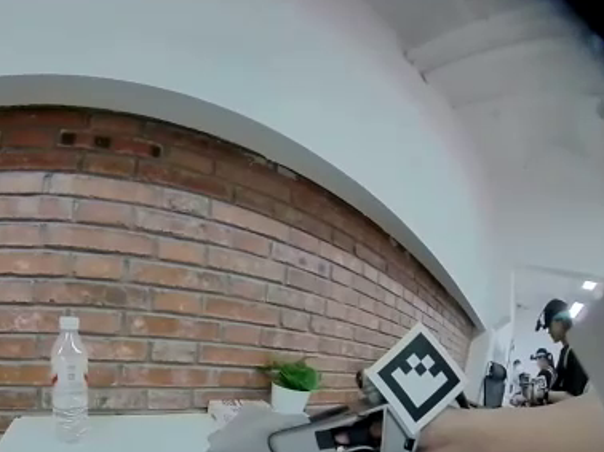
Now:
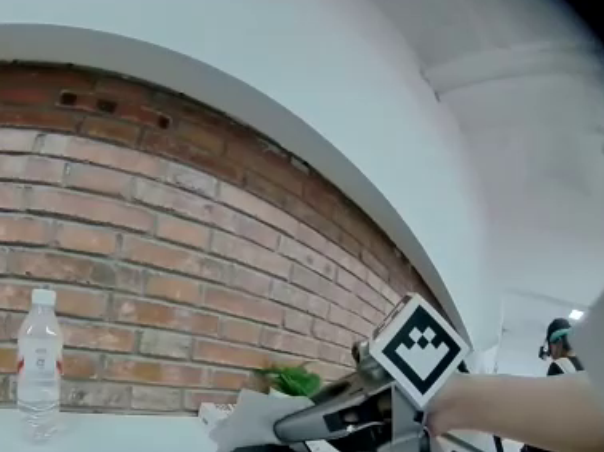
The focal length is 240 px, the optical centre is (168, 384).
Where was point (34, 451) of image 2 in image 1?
[69, 448]
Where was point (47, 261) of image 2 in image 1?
[66, 288]
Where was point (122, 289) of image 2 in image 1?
[132, 307]
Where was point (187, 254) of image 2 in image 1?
[187, 271]
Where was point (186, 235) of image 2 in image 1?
[184, 254]
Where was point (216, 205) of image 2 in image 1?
[209, 222]
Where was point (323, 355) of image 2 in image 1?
[323, 348]
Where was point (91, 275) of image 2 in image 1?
[105, 297]
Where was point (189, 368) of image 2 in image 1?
[196, 370]
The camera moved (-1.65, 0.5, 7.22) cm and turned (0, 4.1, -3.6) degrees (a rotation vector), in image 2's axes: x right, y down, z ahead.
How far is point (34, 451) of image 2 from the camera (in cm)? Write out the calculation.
In image 1: (69, 448)
Lens distortion: too large to triangulate
Depth by eye ≈ 32.7 cm
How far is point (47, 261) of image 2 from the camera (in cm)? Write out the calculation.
In image 1: (66, 288)
Lens distortion: too large to triangulate
Depth by eye ≈ 37.6 cm
